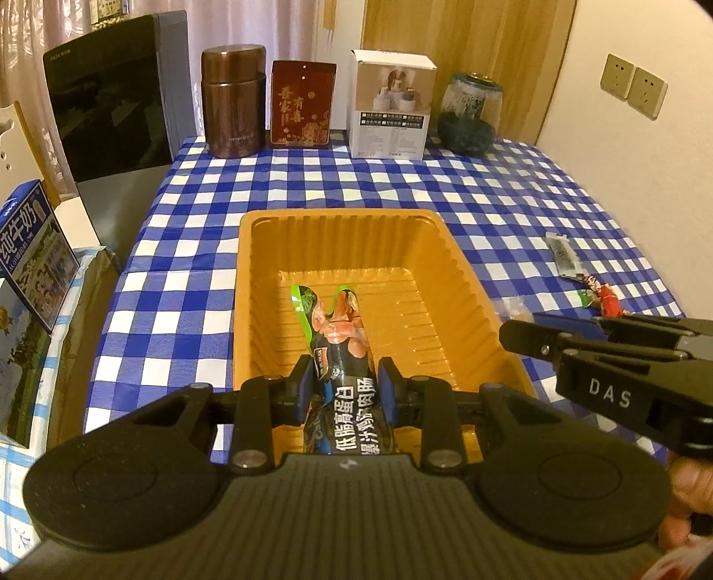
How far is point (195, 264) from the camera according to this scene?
35.4cm

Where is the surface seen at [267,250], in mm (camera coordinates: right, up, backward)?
(-81, 32, -331)

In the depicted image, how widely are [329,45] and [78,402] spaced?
1171 millimetres

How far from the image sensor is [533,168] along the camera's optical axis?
24.86 inches

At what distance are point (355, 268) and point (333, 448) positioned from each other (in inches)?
10.57

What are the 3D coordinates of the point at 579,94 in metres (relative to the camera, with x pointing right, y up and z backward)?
(0.554, 0.445, -0.546)

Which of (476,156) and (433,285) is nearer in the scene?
(433,285)

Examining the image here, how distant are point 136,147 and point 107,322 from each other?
560mm

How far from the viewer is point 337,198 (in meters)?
0.472

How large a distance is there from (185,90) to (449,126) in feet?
2.316

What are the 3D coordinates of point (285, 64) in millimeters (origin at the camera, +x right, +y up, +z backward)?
(-99, 351, -448)

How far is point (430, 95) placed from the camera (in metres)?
0.483

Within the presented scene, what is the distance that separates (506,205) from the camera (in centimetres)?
50.8

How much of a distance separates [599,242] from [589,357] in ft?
1.718

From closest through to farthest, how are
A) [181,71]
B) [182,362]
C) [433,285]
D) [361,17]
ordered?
1. [182,362]
2. [433,285]
3. [361,17]
4. [181,71]

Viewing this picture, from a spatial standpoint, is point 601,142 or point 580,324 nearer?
point 580,324

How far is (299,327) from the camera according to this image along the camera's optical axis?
12.35 inches

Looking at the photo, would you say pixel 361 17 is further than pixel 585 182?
No

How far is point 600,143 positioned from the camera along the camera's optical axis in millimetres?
530

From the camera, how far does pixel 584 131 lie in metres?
0.568

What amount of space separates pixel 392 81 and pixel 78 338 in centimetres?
86.6

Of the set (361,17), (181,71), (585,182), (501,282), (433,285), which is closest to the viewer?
(433,285)

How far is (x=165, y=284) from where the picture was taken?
1.074 feet
